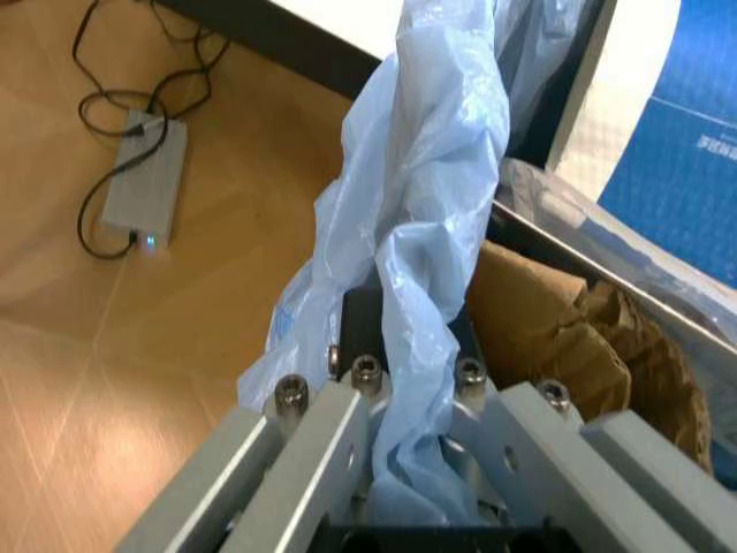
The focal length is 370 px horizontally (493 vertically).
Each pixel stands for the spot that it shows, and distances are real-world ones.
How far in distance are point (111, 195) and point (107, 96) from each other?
0.255 meters

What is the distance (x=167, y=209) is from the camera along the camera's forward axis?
90.7 centimetres

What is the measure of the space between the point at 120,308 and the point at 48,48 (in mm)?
574

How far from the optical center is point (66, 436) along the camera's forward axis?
729mm

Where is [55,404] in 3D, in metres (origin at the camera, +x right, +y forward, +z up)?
(-0.617, 0.739, -0.188)

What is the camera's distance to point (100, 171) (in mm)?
909

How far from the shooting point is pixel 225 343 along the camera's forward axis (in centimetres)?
88.7

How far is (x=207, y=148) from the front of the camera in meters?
1.033

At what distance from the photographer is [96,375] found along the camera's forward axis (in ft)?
2.549

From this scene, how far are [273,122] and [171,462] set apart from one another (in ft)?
2.452

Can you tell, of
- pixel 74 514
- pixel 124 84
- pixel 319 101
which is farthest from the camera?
pixel 319 101

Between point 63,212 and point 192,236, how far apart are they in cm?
27.3

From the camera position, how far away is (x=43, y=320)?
0.775 m

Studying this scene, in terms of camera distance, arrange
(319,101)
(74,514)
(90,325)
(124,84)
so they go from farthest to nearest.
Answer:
1. (319,101)
2. (124,84)
3. (90,325)
4. (74,514)

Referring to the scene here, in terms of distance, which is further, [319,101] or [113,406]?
[319,101]

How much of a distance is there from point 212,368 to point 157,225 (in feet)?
0.946

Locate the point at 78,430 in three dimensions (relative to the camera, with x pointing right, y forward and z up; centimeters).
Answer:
(-57.1, 73.8, -22.6)

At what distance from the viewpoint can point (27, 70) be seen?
0.925 metres

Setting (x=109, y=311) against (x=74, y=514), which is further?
(x=109, y=311)

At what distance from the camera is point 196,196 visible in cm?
97.6

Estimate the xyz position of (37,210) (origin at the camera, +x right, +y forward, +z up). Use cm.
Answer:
(-73.9, 83.6, 11.4)

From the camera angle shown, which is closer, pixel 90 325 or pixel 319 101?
pixel 90 325

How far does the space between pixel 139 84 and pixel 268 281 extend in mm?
546
